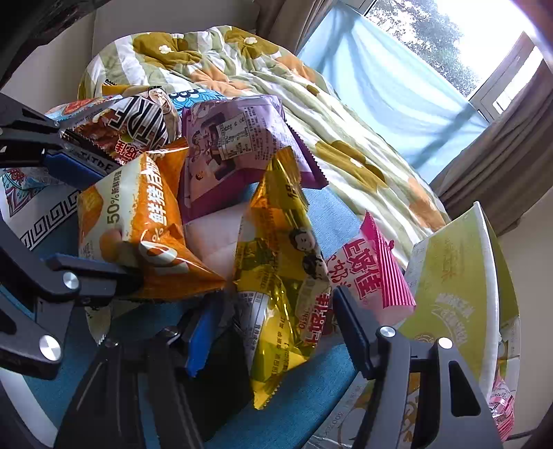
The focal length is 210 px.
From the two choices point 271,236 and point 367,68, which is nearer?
point 271,236

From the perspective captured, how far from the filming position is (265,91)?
0.669 metres

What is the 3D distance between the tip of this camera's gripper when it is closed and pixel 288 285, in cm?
4.5

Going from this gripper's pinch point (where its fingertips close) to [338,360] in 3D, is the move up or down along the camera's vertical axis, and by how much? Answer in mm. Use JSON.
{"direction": "down", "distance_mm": 63}

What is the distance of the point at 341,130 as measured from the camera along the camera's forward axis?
665 mm

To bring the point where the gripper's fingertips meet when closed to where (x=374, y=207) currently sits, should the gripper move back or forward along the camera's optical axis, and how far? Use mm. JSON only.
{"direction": "forward", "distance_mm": 372}

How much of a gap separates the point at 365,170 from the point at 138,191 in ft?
2.072

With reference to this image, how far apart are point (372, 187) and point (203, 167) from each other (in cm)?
55.7

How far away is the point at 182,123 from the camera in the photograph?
0.493ft

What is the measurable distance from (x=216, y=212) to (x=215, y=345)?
0.091 metres

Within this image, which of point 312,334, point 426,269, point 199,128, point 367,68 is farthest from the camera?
point 367,68

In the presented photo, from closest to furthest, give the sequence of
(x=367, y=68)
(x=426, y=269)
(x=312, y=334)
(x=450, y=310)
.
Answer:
(x=312, y=334) → (x=450, y=310) → (x=426, y=269) → (x=367, y=68)

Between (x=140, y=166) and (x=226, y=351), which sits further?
(x=226, y=351)

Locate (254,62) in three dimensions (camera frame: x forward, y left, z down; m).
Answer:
(0.716, 0.102, -0.779)

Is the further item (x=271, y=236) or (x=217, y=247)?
(x=217, y=247)

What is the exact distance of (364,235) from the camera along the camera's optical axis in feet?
0.442

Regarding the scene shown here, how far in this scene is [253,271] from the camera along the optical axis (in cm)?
8.9

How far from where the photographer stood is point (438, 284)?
0.146 meters

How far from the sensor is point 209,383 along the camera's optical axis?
108 mm

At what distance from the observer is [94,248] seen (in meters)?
0.071

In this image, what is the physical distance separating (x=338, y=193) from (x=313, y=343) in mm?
442

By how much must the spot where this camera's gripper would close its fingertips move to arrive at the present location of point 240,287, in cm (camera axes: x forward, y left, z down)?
(-4.2, 1.6, -1.5)

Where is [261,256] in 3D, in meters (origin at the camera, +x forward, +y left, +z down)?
(0.091, 0.007, 0.009)

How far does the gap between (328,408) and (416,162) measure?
52.99 inches

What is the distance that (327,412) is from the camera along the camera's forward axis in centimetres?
12.0

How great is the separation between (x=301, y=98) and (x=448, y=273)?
775mm

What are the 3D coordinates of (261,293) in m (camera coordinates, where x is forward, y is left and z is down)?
(0.084, 0.006, 0.023)
